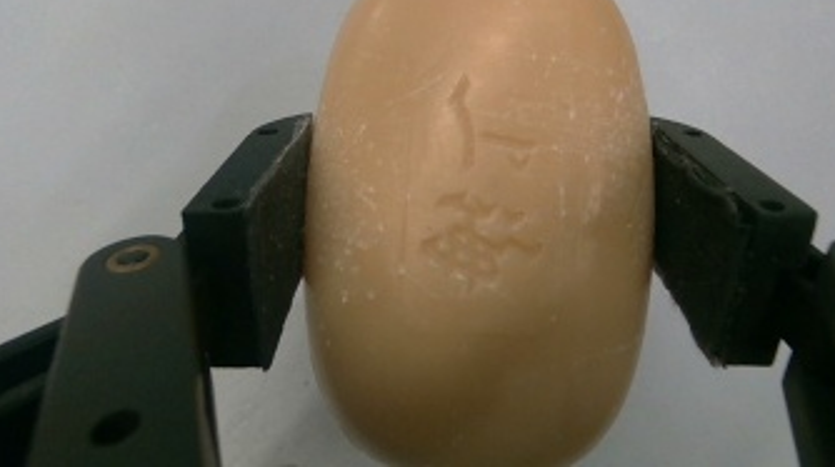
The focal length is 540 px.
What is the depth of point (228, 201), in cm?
7.1
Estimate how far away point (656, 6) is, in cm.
15.9
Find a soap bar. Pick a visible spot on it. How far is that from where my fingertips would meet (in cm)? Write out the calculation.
Where the fingertips would meet: at (464, 144), depth: about 10.8 cm
Soap bar: at (478, 235), depth: about 7.4 cm
Ahead = object depth - fingertip depth = 7.4 - 10.8 = -3.4 cm
Right of the fingertips: about 0.1 cm
Down from the fingertips: about 1.4 cm
Distance = sqrt(ahead^2 + right^2 + down^2) = sqrt((-3.4)^2 + 0.1^2 + 1.4^2) = 3.7 cm
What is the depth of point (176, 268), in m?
0.068
